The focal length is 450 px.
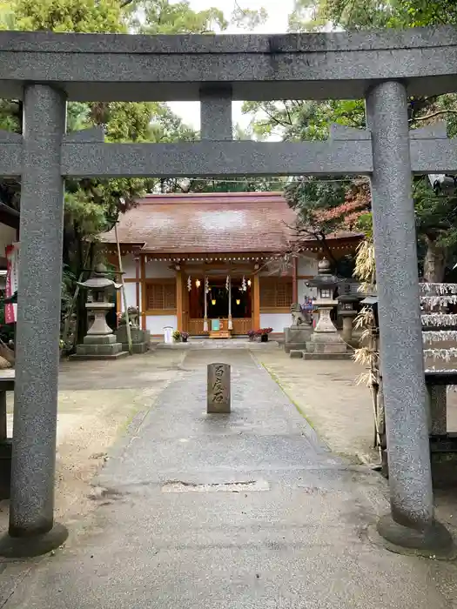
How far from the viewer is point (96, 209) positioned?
466 inches

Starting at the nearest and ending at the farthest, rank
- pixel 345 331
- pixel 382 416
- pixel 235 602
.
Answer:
pixel 235 602 → pixel 382 416 → pixel 345 331

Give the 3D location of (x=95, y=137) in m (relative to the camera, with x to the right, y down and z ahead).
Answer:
(-0.89, -1.11, 3.00)

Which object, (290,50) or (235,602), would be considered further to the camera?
(290,50)

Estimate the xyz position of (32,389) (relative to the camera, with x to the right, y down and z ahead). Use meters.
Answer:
(-1.25, 0.54, 2.88)

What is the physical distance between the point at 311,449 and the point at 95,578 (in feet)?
9.14

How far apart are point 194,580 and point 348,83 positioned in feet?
10.5

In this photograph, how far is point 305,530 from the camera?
3.02 metres

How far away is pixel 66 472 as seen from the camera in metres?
4.20

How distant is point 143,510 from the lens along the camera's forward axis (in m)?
3.36

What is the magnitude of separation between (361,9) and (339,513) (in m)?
8.52

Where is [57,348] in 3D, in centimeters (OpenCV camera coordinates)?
(-113, 29, 298)

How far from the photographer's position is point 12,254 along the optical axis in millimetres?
7492

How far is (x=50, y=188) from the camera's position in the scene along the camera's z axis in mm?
2945

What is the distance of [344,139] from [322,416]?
4.19m

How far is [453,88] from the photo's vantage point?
3.18m

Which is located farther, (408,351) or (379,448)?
(379,448)

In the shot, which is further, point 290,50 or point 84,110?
point 84,110

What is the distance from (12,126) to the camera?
30.7 feet

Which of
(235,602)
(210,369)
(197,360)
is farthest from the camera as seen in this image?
(197,360)

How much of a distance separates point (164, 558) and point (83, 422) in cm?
366

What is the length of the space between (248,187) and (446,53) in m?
28.1

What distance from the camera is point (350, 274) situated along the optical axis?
56.5 feet
